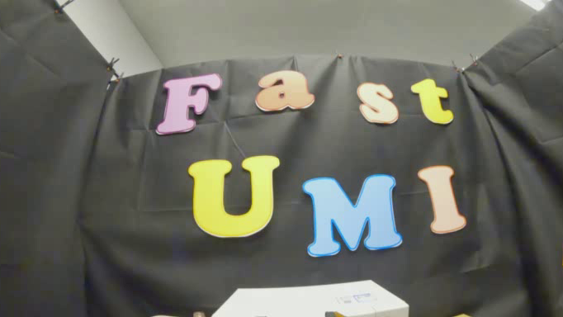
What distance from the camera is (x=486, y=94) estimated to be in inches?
41.57

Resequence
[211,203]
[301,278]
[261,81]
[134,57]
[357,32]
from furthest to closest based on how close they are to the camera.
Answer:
1. [357,32]
2. [134,57]
3. [261,81]
4. [211,203]
5. [301,278]

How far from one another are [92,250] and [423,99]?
5.546ft

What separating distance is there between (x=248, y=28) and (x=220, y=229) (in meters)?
2.279

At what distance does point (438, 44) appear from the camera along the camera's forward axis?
2.189m

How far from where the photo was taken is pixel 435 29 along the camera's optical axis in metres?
2.022

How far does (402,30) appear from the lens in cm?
215.9

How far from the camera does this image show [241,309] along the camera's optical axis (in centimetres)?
51.4

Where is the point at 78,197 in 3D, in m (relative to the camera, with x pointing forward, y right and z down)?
(0.848, -0.848, 0.143)

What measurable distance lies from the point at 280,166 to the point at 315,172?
0.450 feet

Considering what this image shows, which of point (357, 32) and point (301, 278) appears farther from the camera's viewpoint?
point (357, 32)

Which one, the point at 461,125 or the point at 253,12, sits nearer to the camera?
the point at 461,125

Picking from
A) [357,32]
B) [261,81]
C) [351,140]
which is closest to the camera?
[351,140]

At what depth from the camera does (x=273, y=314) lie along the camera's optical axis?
47.0 centimetres

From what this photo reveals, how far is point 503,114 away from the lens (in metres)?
0.946

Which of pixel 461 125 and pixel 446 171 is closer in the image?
pixel 446 171

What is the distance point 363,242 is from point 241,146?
0.628 m

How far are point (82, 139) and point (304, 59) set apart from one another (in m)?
1.153

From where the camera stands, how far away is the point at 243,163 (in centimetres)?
100.6

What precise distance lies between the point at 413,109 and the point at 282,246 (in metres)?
0.919

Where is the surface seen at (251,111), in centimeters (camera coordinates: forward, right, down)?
(113.1, -13.1, -23.3)

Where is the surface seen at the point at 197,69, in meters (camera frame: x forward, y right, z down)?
(1.282, -0.439, -0.545)

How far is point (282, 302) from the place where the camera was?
1.842ft
